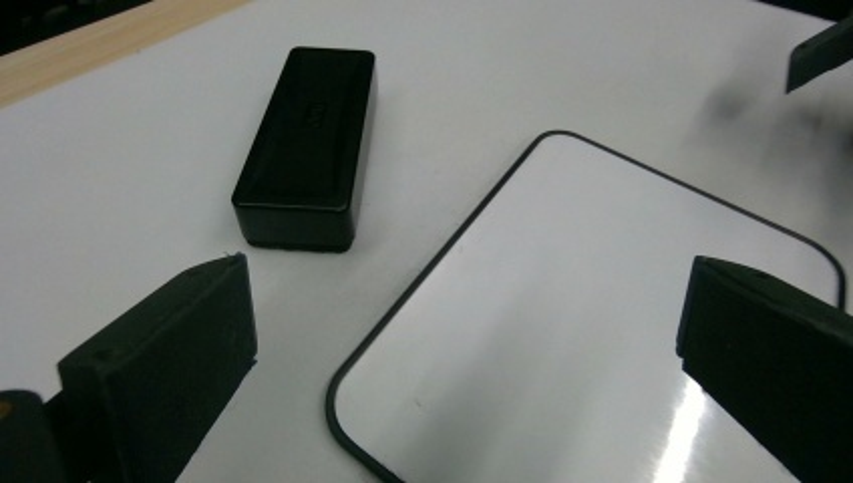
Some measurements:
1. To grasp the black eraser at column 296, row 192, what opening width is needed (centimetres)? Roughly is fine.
about 5cm
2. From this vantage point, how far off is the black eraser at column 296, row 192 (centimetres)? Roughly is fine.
about 18cm
